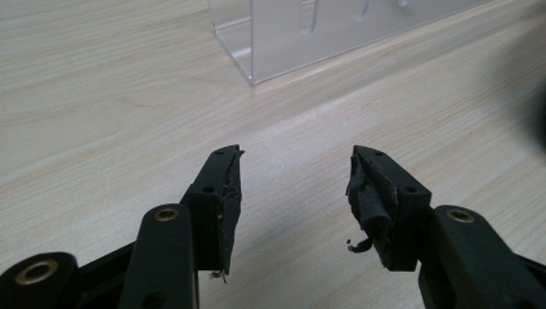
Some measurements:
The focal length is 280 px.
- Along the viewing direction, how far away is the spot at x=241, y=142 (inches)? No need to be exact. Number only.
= 6
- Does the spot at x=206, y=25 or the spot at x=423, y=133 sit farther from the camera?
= spot at x=206, y=25
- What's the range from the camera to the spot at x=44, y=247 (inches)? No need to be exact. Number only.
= 5
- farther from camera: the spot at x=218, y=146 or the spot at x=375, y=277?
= spot at x=218, y=146
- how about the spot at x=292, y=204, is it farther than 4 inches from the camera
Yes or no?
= yes
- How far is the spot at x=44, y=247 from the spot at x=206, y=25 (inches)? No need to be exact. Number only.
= 7
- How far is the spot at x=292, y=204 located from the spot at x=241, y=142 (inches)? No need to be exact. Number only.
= 2
